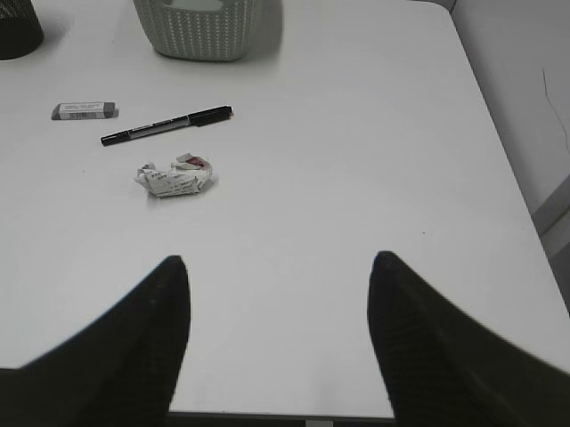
What distance is there between the spot at pixel (x=505, y=414) and the spot at pixel (x=6, y=26) (inches)? Round it. Just the number.
=> 23
Which one is more in the foreground, the spot at pixel (x=552, y=340) or the spot at pixel (x=6, y=26)?
=> spot at pixel (x=552, y=340)
Work out how far the spot at pixel (x=222, y=43) is from the camera's viewpoint. Use inches. Round it. Just the number.
=> 20
depth from camera for the spot at pixel (x=313, y=209)
Use inches. Round it. Just the number.
=> 16
How far is the spot at pixel (x=385, y=306) from me, looking through this camera (inches)? Round it. Just the number.
=> 4
Work out how far the spot at pixel (x=505, y=414) is from the camera's viewpoint. Use inches. Round it. Just the number.
=> 2
Report the depth value at the spot at pixel (x=379, y=266). Use inches. Round it. Just the number.
=> 4
